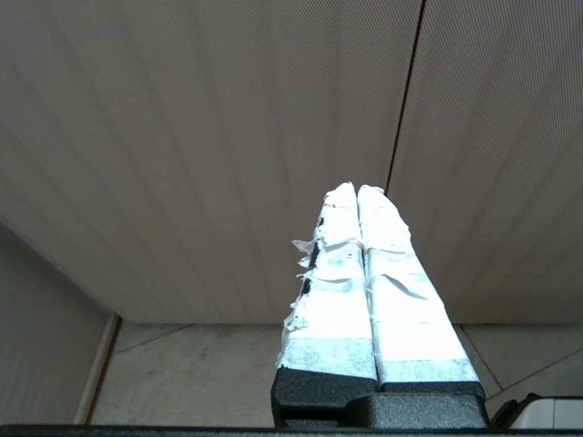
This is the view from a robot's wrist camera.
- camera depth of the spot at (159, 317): 69.9 centimeters.
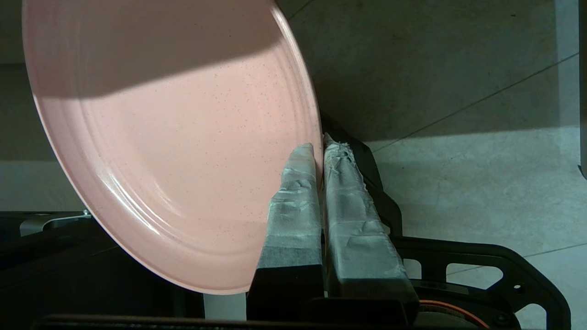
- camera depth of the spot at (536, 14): 47.2 centimeters.
